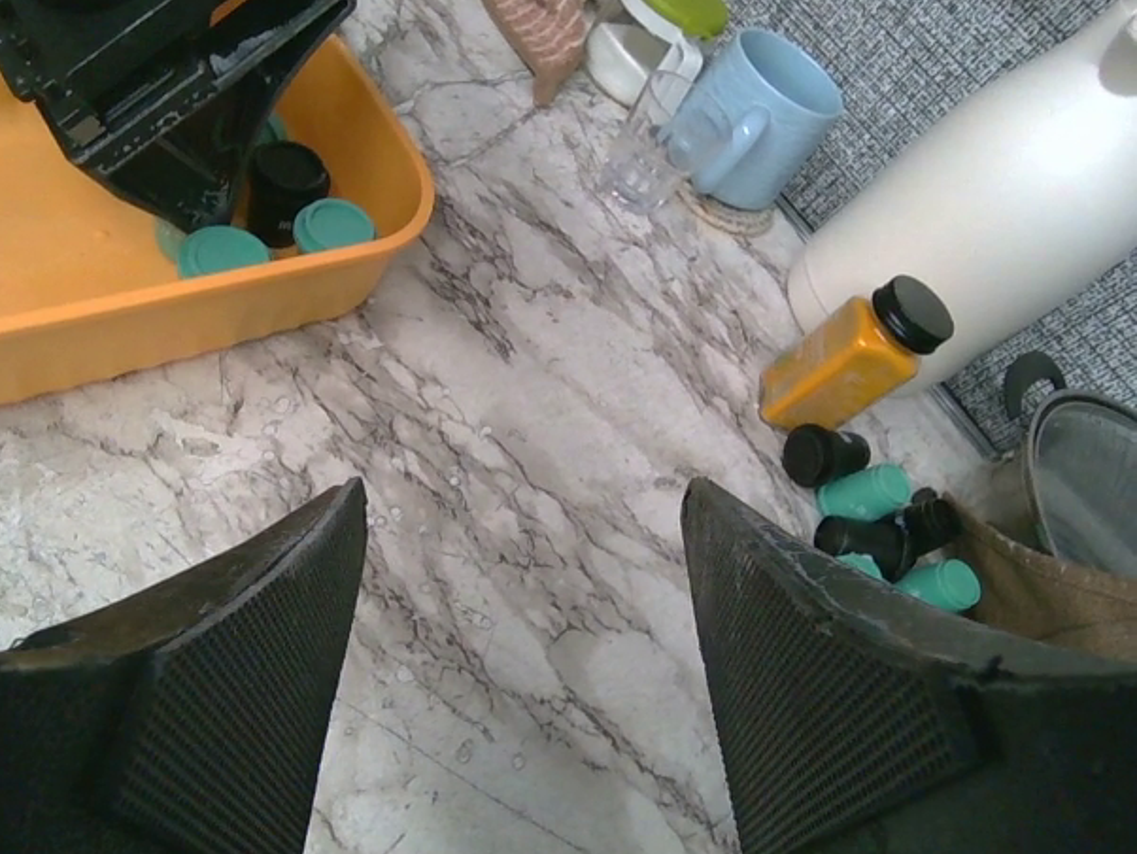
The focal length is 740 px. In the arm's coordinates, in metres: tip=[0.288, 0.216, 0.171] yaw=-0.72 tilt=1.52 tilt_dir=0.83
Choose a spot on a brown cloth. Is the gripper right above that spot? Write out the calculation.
Brown cloth: pixel (1037, 596)
Spot straight below the gripper: (333, 706)
Error right in the image ≈ 0.317 m
Error up in the image ≈ 0.071 m
Image right, in the arm's axes = (cos(yaw), sin(yaw)) = (cos(-0.72), sin(-0.72)) = (0.752, -0.659)
Image up, in the arm's axes = (-sin(yaw), cos(yaw)) = (0.659, 0.752)
Move = error right · image right + error up · image up = 0.317 · (0.752, -0.659) + 0.071 · (0.659, 0.752) = (0.285, -0.156) m
Goal = tip + move = (0.288, 0.216) + (0.285, -0.156) = (0.573, 0.060) m
Distance to move = √(0.285² + (-0.156)²) = 0.325 m
Lined up (within 0.02 m)? 0.325 ≥ 0.02, so no
